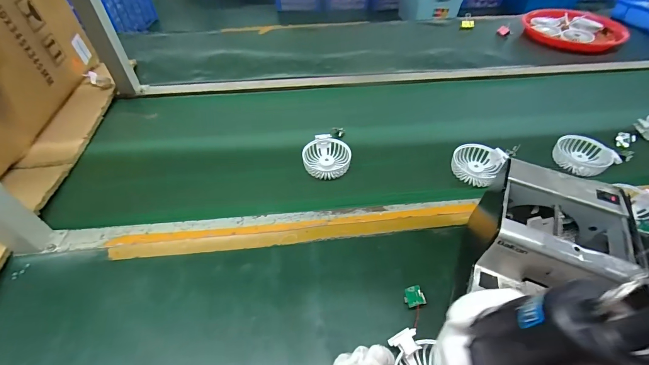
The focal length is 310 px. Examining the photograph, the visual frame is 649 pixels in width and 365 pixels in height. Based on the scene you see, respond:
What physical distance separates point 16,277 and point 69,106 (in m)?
0.417

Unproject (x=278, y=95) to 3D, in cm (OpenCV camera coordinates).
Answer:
(-12.2, -23.1, 81.4)

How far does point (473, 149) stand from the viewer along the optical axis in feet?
1.885

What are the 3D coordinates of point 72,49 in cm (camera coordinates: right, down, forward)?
(-58.7, -30.9, 71.3)

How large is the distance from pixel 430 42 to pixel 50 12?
0.933 metres

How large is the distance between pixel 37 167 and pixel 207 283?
41.1 centimetres

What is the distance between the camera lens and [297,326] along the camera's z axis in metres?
0.391

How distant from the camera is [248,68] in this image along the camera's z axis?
857 millimetres

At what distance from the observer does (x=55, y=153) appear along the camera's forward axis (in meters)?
0.588

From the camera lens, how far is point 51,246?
0.465 m

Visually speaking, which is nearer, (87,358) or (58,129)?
(87,358)

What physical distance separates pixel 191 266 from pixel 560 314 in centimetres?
44.0

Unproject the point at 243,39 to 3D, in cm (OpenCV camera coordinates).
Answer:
(-25.9, -45.4, 97.4)

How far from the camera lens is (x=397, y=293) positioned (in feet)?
1.349

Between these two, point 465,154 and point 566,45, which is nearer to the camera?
point 465,154

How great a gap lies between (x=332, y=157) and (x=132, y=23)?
2.437 metres

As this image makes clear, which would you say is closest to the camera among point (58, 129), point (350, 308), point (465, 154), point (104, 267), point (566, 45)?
point (350, 308)

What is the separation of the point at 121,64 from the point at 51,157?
25.0cm

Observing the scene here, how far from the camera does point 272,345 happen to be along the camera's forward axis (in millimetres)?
377

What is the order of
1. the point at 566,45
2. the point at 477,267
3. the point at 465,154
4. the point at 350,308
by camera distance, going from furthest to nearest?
the point at 566,45 > the point at 465,154 > the point at 350,308 > the point at 477,267

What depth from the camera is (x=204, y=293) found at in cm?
42.5

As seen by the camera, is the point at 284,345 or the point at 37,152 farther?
the point at 37,152

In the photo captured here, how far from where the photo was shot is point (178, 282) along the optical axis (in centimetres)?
43.6
